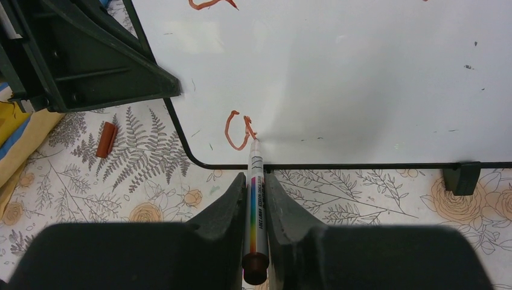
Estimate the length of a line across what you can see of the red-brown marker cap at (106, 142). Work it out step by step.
Actual span ≈ 4.1 cm
Edge pixels: (102, 157), (112, 123)
Apparent span = √((112 − 102)² + (157 − 123)²) = 35 px
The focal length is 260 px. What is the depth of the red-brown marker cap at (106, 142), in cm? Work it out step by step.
Depth = focal length × actual span / apparent span = 260 × 4.1 / 35 = 30.5 cm
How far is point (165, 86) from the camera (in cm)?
19.0
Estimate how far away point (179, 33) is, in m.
0.173
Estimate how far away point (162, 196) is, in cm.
27.1
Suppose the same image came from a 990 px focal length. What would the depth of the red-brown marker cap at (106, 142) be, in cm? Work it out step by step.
Depth = focal length × actual span / apparent span = 990 × 4.1 / 35 = 116.0 cm
